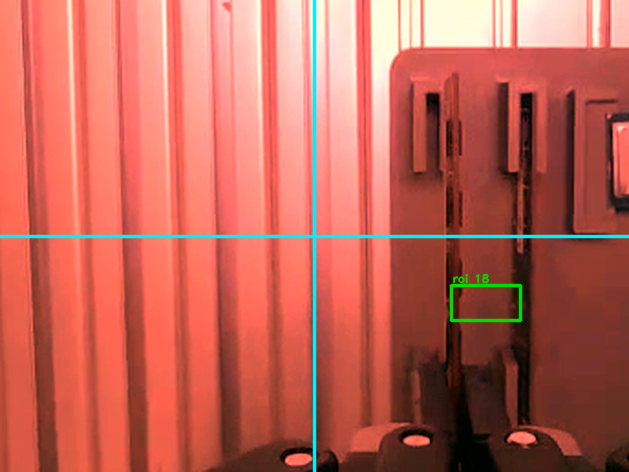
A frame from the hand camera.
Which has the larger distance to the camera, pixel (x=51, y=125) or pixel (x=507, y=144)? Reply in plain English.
Farther: pixel (x=51, y=125)

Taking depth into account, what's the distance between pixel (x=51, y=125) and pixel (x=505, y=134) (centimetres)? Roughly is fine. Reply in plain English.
Looks like 19 centimeters.

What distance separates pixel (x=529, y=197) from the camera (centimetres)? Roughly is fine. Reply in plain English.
29 centimeters from the camera.

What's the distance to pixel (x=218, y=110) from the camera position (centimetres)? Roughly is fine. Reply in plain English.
30 centimeters or so.

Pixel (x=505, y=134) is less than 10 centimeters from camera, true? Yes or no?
no

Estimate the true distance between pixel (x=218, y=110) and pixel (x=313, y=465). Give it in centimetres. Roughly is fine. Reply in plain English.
About 22 centimeters.

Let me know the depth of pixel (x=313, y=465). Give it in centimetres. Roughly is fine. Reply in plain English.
11 centimeters.

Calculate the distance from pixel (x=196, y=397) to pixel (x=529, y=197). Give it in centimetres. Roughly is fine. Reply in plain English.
About 16 centimeters, straight-line.

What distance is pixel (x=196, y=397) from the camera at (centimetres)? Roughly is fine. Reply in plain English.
Roughly 32 centimeters from the viewpoint.

